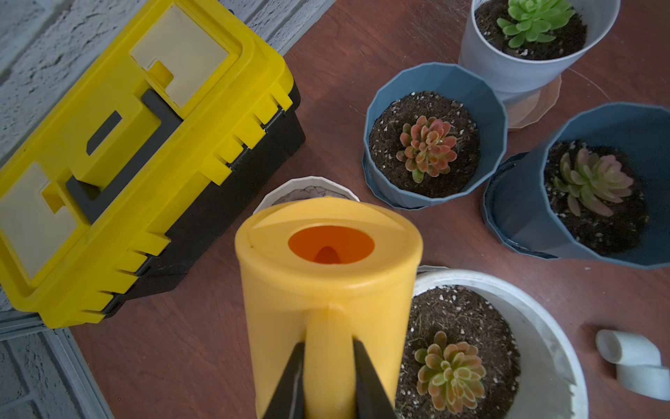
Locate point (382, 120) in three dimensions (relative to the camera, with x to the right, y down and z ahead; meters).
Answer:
(0.063, -0.108, 0.285)

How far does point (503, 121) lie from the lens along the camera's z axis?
22.7 centimetres

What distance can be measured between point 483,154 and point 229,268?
15.11 inches

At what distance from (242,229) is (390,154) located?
221mm

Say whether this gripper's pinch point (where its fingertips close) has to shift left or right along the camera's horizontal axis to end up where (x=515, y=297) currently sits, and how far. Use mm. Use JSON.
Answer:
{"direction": "right", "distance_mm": 151}

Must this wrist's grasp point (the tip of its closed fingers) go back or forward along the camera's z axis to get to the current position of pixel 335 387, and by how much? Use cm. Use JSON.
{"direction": "back", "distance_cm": 4.0}

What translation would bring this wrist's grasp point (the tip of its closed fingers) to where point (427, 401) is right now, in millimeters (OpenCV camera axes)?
(95, 118, 134)

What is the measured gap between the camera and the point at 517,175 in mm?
259

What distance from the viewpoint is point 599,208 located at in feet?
0.779

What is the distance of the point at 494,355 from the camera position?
8.99 inches

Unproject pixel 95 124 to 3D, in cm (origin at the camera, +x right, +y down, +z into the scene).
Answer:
(-24.8, -9.1, 24.8)

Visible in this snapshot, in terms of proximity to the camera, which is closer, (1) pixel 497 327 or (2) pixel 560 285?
(1) pixel 497 327

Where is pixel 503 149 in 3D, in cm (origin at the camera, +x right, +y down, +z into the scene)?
(16.3, -5.9, 22.1)

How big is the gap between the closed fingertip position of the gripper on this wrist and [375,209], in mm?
64

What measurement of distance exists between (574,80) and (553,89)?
0.180ft

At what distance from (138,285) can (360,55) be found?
1.502 feet

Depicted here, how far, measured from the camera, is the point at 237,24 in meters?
0.231

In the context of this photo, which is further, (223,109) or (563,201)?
(563,201)

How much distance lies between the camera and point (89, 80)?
255mm

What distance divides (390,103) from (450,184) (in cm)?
11.5

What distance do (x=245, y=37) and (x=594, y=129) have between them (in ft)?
1.185

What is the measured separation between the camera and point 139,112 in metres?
0.239

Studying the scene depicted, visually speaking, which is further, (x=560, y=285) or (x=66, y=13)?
(x=560, y=285)

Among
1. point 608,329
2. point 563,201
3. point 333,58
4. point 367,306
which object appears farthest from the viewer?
point 333,58

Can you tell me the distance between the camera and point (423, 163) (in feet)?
0.838

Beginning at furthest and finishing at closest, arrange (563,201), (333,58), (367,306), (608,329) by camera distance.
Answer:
(333,58), (608,329), (563,201), (367,306)

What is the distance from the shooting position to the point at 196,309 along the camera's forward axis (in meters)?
0.386
